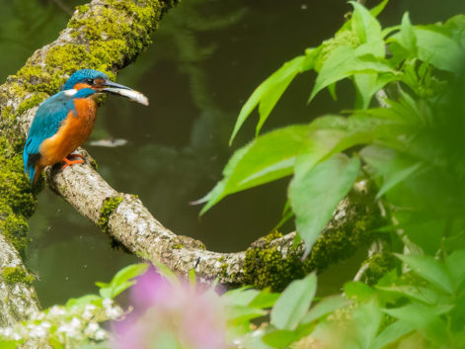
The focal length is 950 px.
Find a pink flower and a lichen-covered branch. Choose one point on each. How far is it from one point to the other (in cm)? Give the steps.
Pink flower: at (160, 324), depth ≈ 39.3 cm
Lichen-covered branch: at (194, 256), depth ≈ 114.4 cm
Offset in the image plane ≈ 11.7 cm
Depth offset = 114.4 - 39.3 = 75.1 cm
Total distance = sqrt(offset in the image plane^2 + depth offset^2) = sqrt(11.7^2 + 75.1^2) = 76.0 cm
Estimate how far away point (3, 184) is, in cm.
139.2
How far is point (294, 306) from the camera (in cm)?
42.8
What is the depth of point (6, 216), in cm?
135.9
